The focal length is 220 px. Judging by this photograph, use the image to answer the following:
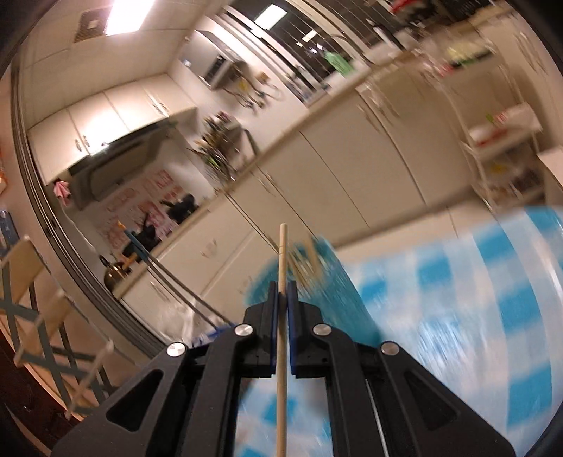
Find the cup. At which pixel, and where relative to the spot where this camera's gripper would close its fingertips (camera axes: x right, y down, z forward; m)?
(338, 292), offset (0.059, 0.025, 0.096)

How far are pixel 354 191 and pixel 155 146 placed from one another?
165.2 cm

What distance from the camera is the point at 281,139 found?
1.109m

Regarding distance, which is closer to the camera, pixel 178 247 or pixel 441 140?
pixel 441 140

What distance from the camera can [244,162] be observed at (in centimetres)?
180.9

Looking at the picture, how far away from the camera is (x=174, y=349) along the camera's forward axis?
0.062 m

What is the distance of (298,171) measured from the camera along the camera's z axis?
119.4 centimetres

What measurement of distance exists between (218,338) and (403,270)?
34.6 cm

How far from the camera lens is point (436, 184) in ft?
2.783

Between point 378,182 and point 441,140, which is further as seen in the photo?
point 378,182

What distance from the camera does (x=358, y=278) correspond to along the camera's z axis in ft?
1.307

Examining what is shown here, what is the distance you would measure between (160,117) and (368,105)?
164.4cm

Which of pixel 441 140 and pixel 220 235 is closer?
pixel 441 140

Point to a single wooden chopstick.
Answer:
[283,267]

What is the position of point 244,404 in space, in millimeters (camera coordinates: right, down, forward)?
(-70, 304, 297)

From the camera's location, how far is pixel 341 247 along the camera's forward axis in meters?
1.393

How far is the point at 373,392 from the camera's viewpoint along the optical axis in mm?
57

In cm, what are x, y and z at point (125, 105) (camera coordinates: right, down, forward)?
(-134.8, -111.4, 121.9)

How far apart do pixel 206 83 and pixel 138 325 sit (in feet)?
5.828
